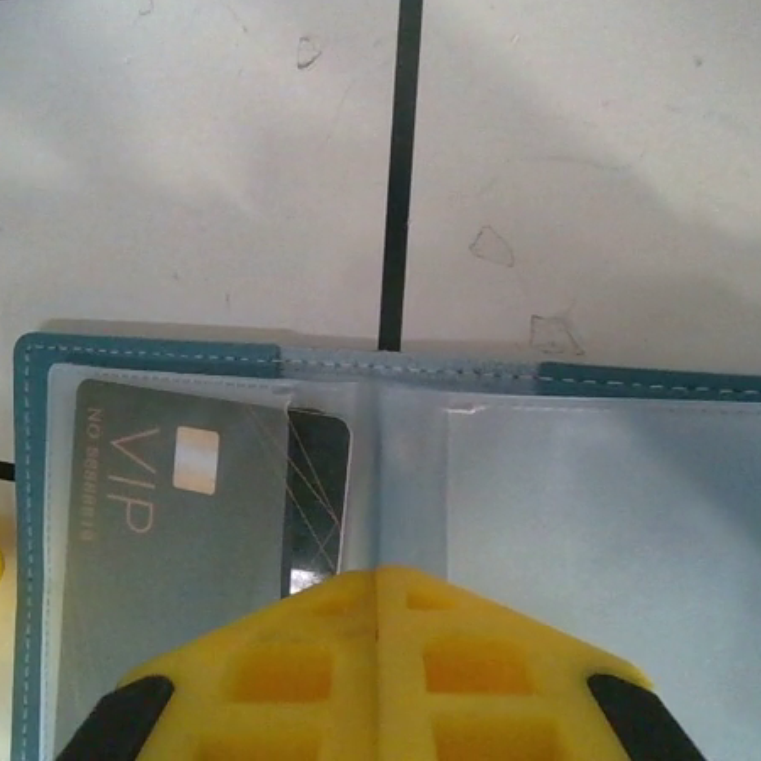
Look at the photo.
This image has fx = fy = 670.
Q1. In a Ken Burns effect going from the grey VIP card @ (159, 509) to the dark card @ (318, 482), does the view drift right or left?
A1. right

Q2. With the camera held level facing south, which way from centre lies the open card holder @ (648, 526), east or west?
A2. west

